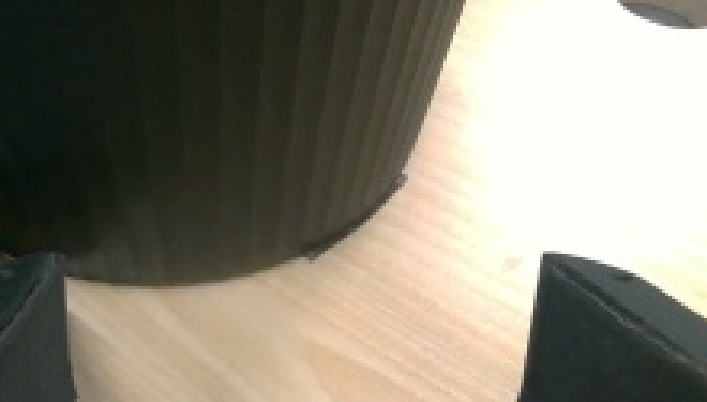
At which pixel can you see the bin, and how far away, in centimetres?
[146, 56], 15 centimetres

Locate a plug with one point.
not in the image

